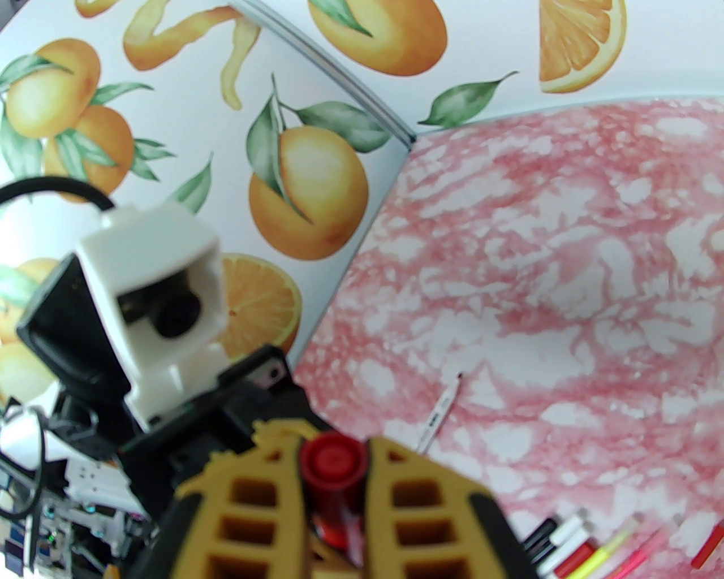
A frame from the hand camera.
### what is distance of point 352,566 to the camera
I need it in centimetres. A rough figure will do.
Approx. 9 centimetres

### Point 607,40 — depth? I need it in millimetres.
Approx. 326 millimetres

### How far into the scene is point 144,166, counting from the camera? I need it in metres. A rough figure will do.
Approx. 0.59 metres

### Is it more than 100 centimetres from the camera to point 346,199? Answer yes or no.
No

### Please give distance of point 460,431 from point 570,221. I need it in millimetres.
Approx. 278 millimetres

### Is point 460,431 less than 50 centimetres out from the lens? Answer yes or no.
Yes

